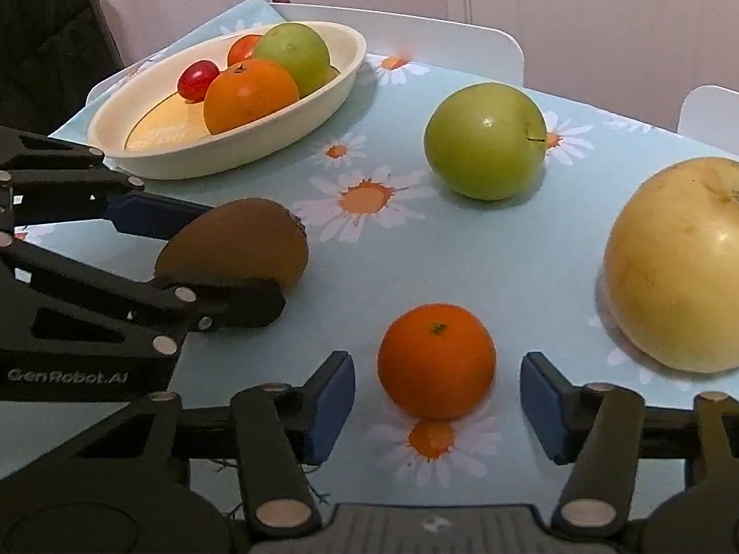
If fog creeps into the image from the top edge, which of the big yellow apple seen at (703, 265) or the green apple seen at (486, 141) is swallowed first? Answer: The green apple.
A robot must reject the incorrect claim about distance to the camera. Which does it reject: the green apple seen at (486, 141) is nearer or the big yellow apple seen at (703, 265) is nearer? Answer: The green apple is nearer.
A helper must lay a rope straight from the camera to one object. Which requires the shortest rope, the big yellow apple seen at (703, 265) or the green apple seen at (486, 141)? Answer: The big yellow apple.
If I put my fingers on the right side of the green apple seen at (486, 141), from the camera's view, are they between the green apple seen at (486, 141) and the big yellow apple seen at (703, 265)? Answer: Yes.
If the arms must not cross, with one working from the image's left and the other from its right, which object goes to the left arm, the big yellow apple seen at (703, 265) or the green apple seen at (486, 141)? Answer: The green apple.
